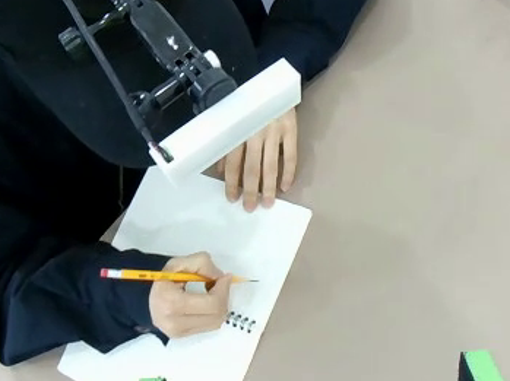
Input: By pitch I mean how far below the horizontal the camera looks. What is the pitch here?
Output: 66°
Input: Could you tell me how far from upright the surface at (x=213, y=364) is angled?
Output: 89°
